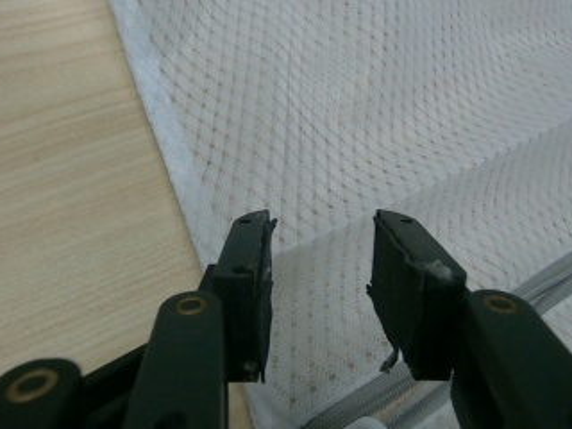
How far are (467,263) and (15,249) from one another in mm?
168

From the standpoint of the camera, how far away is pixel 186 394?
52 mm

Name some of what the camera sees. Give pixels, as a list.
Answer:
- mesh (413, 115)

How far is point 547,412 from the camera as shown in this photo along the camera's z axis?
45 millimetres

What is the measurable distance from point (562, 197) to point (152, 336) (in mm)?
191

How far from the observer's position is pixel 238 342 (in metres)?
0.077

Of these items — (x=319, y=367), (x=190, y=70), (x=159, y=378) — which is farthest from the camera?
(x=190, y=70)

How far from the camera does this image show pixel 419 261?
2.92 inches

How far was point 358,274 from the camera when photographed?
0.478ft

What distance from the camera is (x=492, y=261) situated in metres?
0.157

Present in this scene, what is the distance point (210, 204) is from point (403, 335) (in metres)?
0.091

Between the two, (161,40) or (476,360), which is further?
(161,40)

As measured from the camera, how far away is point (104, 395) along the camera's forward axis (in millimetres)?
64

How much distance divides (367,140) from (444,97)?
5.1 centimetres

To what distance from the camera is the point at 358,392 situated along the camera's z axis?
5.07 inches

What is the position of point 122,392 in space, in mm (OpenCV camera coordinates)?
(-28, 30, 66)

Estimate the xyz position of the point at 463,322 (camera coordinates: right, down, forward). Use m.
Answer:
(0.031, 0.019, 0.066)

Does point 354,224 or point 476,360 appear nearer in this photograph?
point 476,360
